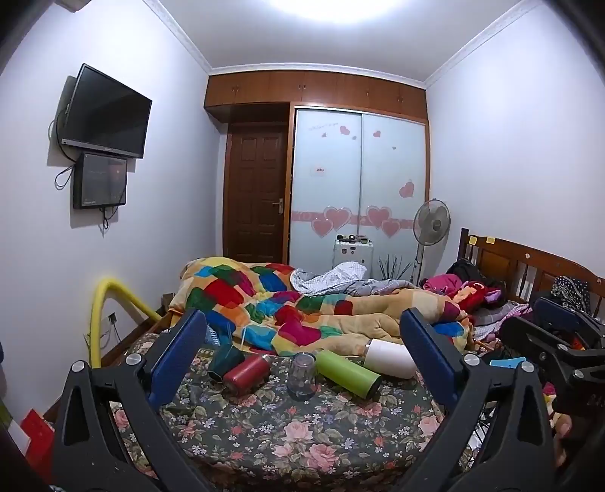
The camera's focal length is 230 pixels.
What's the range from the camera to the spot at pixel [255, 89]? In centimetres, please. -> 212.4
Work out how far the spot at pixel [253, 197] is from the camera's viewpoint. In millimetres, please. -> 2971
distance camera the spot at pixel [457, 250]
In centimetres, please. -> 175.5
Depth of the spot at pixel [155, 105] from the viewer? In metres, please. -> 1.312
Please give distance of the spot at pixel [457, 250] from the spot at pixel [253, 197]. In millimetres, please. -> 2453
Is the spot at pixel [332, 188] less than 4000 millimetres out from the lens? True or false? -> true
